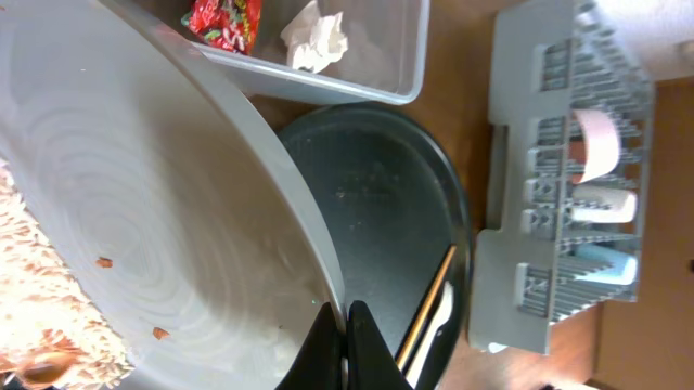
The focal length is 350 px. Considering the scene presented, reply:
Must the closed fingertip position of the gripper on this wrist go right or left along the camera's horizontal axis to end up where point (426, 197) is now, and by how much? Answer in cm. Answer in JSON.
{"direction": "right", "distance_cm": 9.2}

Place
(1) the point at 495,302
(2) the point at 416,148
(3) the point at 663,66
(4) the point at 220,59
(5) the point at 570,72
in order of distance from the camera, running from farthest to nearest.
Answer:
(3) the point at 663,66 > (1) the point at 495,302 > (5) the point at 570,72 > (2) the point at 416,148 > (4) the point at 220,59

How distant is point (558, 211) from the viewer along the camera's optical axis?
1.397 ft

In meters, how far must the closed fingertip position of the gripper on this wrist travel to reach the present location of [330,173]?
0.228

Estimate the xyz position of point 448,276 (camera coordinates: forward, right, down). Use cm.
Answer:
(44.3, 12.6, 10.2)

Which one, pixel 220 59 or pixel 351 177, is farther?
pixel 351 177

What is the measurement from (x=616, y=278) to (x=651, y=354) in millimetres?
413

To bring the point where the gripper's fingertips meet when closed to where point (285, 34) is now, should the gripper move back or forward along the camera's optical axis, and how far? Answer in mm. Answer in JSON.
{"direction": "forward", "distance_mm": 173}

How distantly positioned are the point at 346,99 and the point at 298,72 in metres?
0.073

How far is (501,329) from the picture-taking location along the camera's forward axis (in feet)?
1.515

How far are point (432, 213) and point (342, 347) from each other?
14.05 inches

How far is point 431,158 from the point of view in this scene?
0.398 m

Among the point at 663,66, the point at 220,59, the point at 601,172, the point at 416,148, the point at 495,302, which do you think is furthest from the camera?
the point at 663,66

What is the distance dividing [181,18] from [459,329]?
43.6 cm

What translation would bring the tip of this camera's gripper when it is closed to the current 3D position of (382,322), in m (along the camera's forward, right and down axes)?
(0.279, 0.037, 0.101)

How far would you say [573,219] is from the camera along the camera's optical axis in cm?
67.2

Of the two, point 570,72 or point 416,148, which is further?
point 570,72

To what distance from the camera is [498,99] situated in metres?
0.480

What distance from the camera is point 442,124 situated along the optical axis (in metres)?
0.425

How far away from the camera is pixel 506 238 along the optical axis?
0.463 metres

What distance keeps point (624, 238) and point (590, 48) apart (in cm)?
38.9

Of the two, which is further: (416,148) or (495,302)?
(495,302)

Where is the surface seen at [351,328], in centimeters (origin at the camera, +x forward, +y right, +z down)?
(7.6, 0.1, 2.9)

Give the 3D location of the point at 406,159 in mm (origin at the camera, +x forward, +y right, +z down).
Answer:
(380, 62, -39)

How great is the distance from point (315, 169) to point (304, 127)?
0.125 feet

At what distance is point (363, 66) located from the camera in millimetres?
276

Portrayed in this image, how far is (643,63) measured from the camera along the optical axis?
30.84 inches
